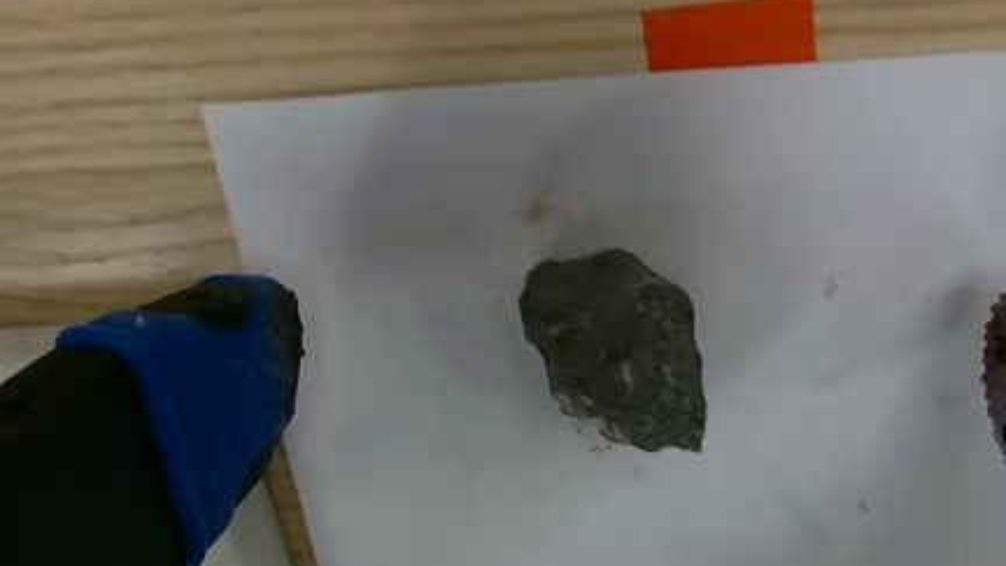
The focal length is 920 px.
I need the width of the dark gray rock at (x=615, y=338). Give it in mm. 18 millimetres
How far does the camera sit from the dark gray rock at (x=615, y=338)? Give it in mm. 111 millimetres
